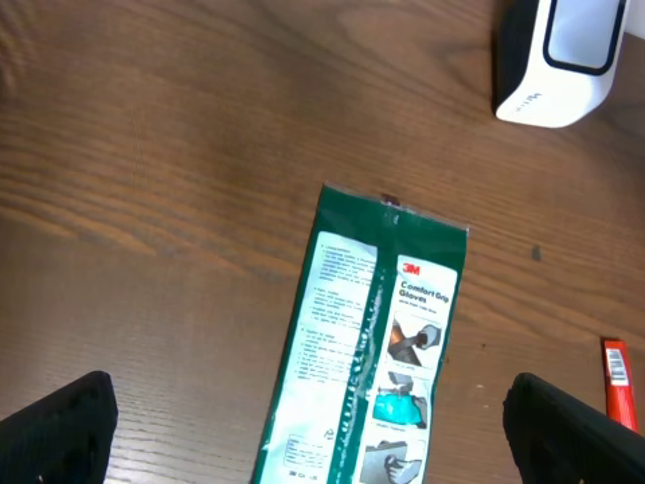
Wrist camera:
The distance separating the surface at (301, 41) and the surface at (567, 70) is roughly 0.233 m.
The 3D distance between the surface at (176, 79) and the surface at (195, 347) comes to 0.218 m.
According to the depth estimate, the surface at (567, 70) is 0.380 m from the camera.
